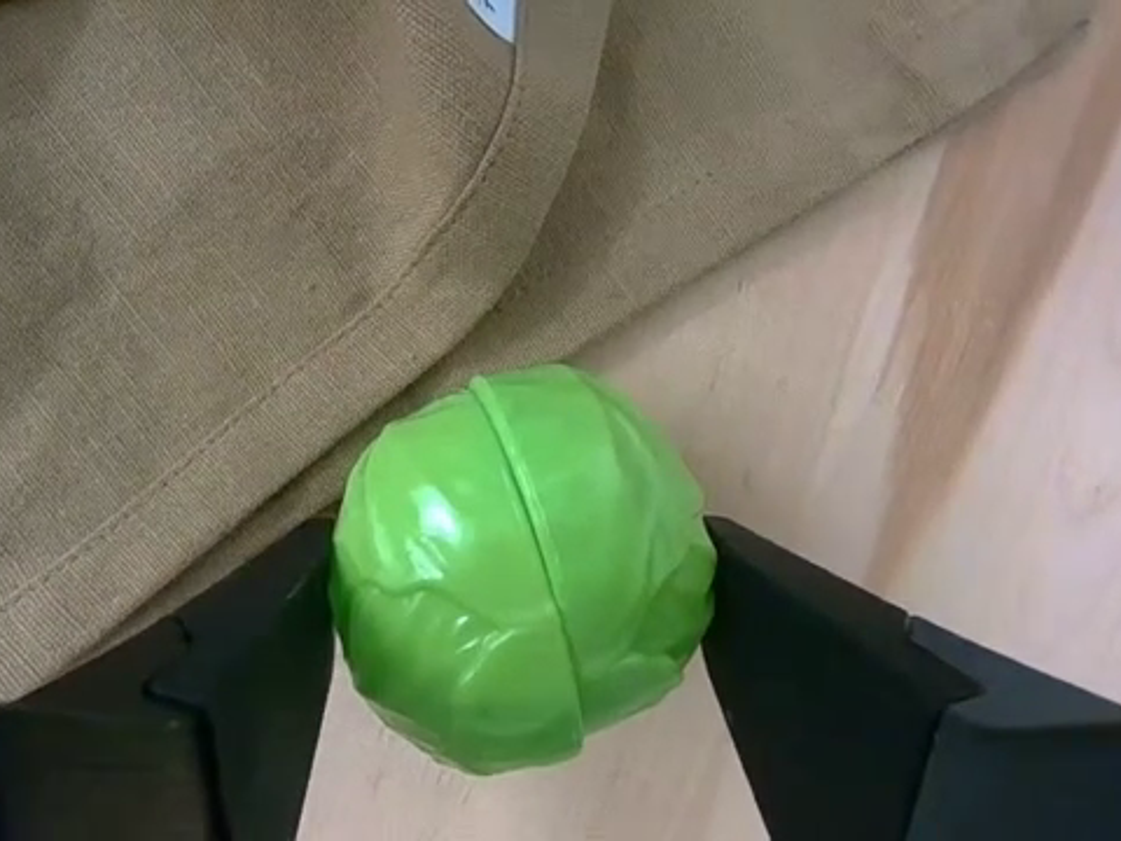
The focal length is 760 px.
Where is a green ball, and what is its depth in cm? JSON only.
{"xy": [526, 552], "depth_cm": 8.6}
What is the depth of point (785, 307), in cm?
12.6
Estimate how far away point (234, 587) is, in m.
0.080
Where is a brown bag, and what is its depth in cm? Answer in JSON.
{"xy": [131, 234], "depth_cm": 10.9}
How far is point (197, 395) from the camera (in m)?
0.112
